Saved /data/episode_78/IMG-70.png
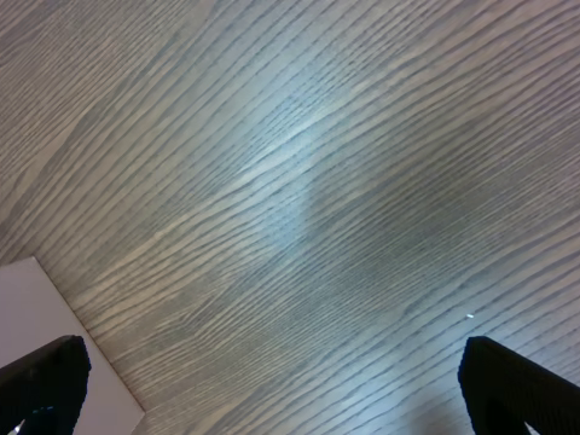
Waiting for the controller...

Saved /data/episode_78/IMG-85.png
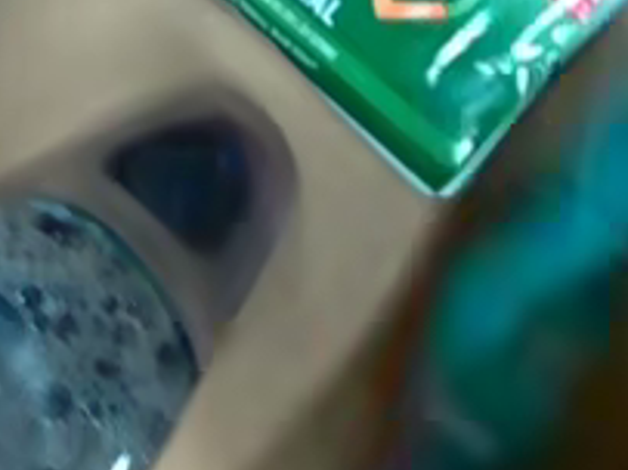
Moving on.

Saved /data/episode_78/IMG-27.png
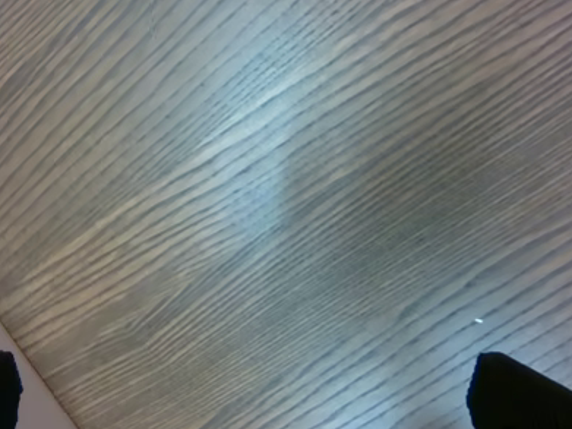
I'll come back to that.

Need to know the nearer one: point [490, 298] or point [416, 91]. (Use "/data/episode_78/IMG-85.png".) point [416, 91]
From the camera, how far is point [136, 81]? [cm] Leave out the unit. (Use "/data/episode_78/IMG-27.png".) 31.0
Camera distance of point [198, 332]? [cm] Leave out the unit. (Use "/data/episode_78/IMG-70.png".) 34.8
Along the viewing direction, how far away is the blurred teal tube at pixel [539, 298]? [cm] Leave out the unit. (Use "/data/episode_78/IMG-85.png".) 20.8
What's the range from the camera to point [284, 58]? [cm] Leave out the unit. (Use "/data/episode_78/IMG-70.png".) 30.0
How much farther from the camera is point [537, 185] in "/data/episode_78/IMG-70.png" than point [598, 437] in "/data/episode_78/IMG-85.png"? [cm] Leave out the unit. 7.7
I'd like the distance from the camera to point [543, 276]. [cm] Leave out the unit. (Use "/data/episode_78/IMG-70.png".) 30.2
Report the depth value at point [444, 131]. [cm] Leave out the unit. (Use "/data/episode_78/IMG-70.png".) 29.4
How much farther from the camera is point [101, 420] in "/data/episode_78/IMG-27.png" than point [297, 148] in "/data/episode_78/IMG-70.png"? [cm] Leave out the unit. 5.1
